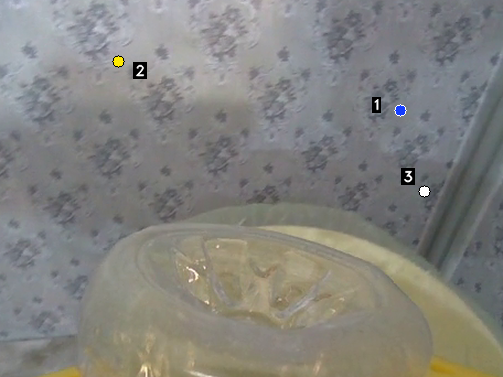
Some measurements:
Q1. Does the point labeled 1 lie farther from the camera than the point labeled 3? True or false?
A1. false

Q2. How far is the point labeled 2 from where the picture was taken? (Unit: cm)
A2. 40.0 cm

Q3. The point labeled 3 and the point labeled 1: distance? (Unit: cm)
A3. 13.0 cm

